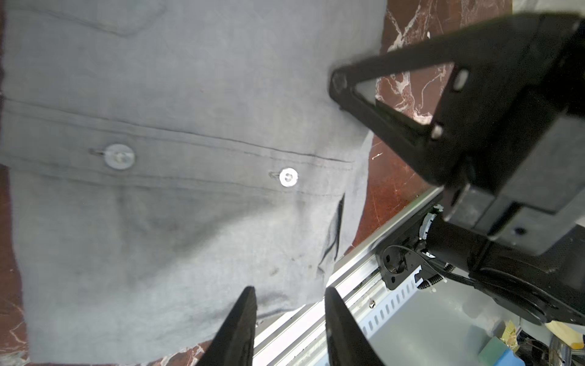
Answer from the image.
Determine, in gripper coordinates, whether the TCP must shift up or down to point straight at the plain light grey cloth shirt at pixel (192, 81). For pointing at the plain light grey cloth shirt at pixel (192, 81), the required vertical shift in the gripper frame is up.
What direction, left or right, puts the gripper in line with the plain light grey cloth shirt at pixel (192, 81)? Left.
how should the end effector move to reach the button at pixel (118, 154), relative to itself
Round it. Left by 3 inches, up by 2 inches and forward by 1 inch.
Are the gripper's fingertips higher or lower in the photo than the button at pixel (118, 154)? The gripper's fingertips are lower in the photo.
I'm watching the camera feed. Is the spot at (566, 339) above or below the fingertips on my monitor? In the image, the spot at (566, 339) is below the fingertips.
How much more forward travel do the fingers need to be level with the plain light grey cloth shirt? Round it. Roughly 2 inches.
